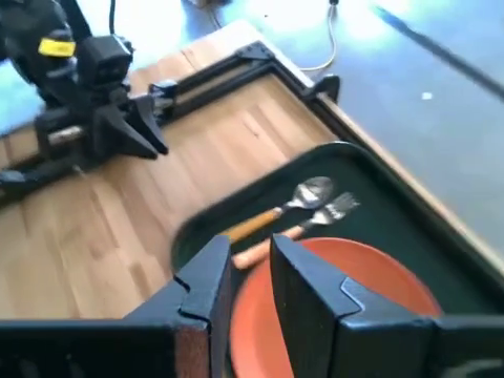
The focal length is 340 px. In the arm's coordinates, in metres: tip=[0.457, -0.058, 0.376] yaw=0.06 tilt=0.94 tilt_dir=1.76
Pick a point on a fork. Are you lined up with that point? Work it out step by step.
Fork: at (332, 213)
Where the gripper would land if it went straight down: (281, 364)
Error right in the image ≈ 0.094 m
Error up in the image ≈ 0.203 m
Image right, in the arm's axes = (cos(yaw), sin(yaw)) = (cos(0.06), sin(0.06)) = (0.998, 0.060)
Image up, in the arm's axes = (-sin(yaw), cos(yaw)) = (-0.060, 0.998)
Move = error right · image right + error up · image up = 0.094 · (0.998, 0.060) + 0.203 · (-0.060, 0.998) = (0.082, 0.208) m
Goal = tip + move = (0.457, -0.058) + (0.082, 0.208) = (0.539, 0.150) m
Length of the move = √(0.082² + 0.208²) = 0.224 m
Lined up (within 0.02 m)? 0.224 ≥ 0.02, so no
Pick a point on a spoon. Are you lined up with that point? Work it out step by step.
Spoon: at (313, 190)
Where the gripper would land if it went straight down: (281, 364)
Error right in the image ≈ 0.070 m
Error up in the image ≈ 0.237 m
Image right, in the arm's axes = (cos(yaw), sin(yaw)) = (cos(0.06), sin(0.06)) = (0.998, 0.060)
Image up, in the arm's axes = (-sin(yaw), cos(yaw)) = (-0.060, 0.998)
Move = error right · image right + error up · image up = 0.070 · (0.998, 0.060) + 0.237 · (-0.060, 0.998) = (0.056, 0.241) m
Goal = tip + move = (0.457, -0.058) + (0.056, 0.241) = (0.513, 0.183) m
Length of the move = √(0.056² + 0.241²) = 0.247 m
Lined up (within 0.02 m)? 0.247 ≥ 0.02, so no
